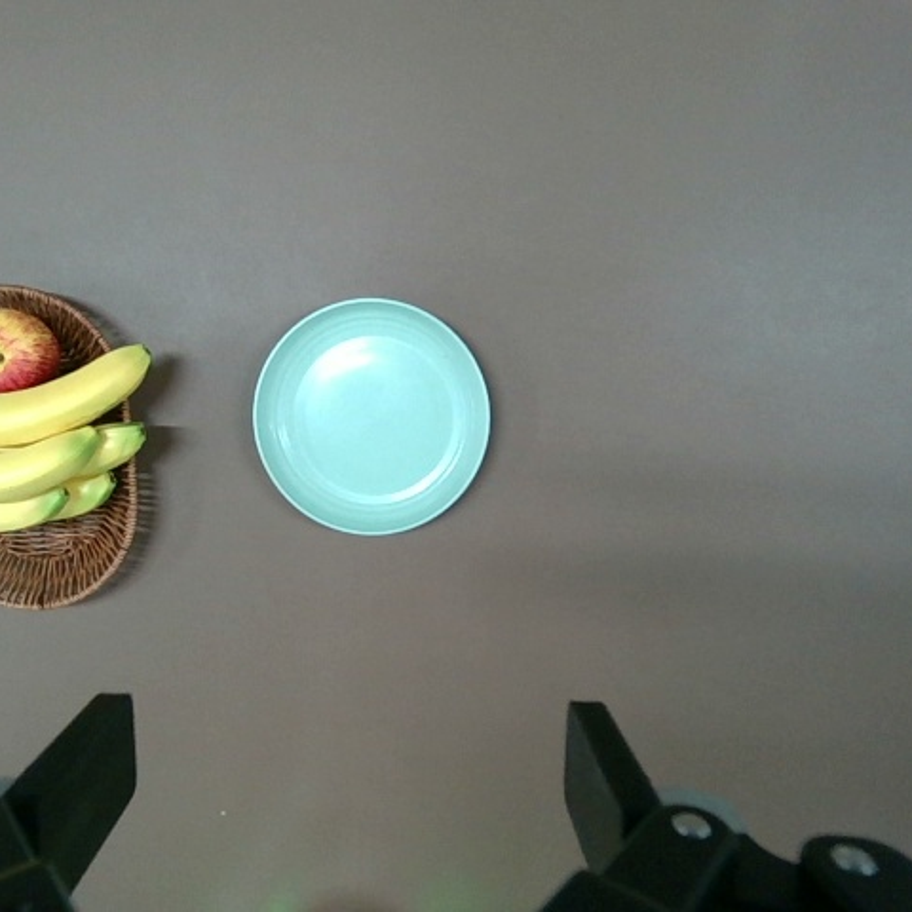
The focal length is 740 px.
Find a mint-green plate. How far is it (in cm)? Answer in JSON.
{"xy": [373, 394], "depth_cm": 63.5}
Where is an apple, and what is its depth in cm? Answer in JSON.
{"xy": [8, 350], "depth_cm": 57.4}
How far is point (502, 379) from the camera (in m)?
0.631
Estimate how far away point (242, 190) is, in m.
0.620
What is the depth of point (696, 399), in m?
0.625
